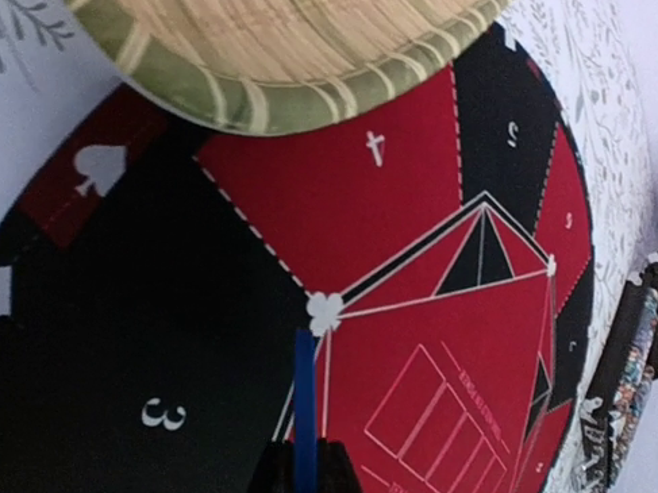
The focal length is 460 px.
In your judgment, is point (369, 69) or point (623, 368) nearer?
point (369, 69)

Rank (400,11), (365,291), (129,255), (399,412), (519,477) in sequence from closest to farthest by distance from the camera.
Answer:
(129,255)
(400,11)
(365,291)
(399,412)
(519,477)

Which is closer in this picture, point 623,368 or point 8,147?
point 8,147

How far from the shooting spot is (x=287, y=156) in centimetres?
13.8

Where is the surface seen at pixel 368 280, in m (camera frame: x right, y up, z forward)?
(0.014, -0.012, 0.169)

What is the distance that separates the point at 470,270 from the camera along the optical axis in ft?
0.716

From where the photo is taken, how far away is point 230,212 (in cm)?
12.7

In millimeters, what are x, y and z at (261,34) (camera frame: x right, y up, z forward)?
(-17, 54, 107)

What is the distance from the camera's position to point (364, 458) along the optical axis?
182mm

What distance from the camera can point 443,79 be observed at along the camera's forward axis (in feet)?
0.618

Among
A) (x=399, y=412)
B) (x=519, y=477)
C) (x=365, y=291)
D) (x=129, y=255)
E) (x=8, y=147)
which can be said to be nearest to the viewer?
(x=8, y=147)

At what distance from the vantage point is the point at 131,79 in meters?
0.074

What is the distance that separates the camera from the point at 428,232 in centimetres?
19.1

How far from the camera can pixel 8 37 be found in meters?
0.082

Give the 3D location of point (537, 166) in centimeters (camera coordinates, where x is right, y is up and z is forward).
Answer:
(12.9, 4.8, 26.1)

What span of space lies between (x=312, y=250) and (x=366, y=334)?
4.4 cm

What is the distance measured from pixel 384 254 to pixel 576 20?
0.995 ft

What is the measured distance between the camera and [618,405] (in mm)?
446

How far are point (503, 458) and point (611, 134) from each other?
1.058ft

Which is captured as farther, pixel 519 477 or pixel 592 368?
pixel 592 368

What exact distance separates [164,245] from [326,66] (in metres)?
0.063

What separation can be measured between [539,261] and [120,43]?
0.897ft

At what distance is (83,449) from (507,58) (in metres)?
0.259
